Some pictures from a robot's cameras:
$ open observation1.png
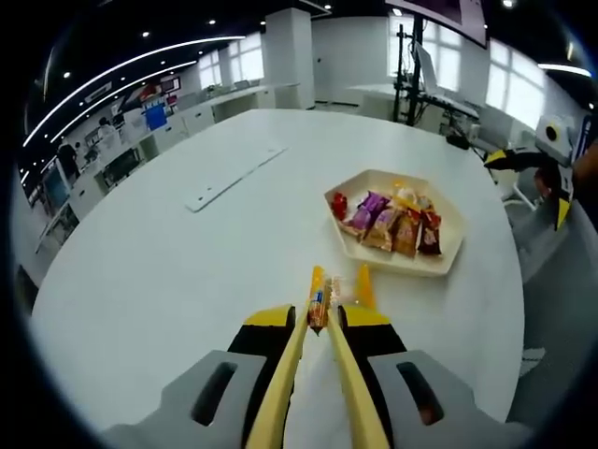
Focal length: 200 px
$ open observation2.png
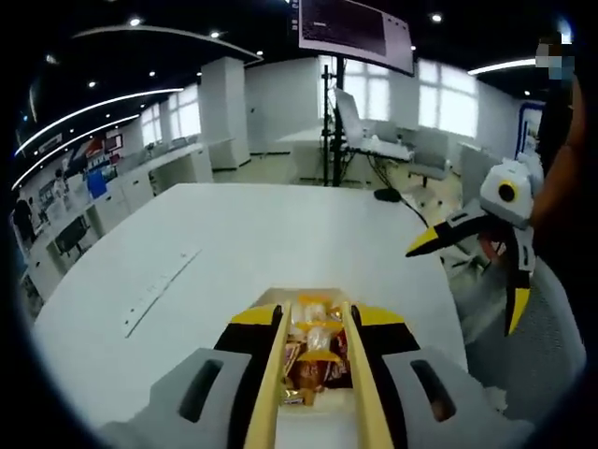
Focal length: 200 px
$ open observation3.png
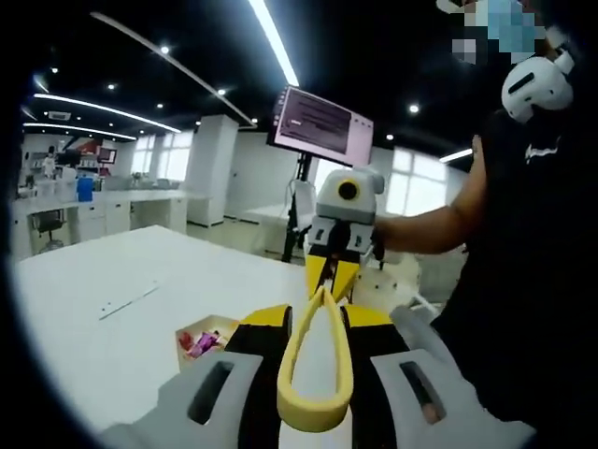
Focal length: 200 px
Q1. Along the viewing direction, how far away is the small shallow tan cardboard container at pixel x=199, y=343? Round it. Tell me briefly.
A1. 29 cm or so.

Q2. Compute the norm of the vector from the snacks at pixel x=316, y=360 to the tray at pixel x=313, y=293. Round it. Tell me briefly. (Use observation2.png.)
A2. Straight line: 11 cm.

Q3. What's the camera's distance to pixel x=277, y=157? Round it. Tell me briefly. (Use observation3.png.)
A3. 460 cm, roughly.

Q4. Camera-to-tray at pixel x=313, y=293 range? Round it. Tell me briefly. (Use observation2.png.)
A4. That's 30 cm.

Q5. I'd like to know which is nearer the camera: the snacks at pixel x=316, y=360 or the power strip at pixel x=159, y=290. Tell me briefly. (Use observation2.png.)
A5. The nearer one is the snacks.

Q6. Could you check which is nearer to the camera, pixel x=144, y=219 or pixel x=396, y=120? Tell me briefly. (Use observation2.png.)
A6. pixel x=144, y=219

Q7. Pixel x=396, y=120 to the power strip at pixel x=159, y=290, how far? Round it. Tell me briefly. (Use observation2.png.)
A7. Estimated: 459 cm.

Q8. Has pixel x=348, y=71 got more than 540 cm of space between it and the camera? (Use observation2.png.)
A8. no

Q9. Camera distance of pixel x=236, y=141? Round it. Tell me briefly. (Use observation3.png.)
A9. Somewhere near 463 cm.

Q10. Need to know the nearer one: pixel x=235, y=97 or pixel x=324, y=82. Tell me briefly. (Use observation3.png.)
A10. Pixel x=324, y=82 is closest.

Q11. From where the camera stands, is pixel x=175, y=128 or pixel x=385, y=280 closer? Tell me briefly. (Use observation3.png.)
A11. Pixel x=385, y=280 is nearer.

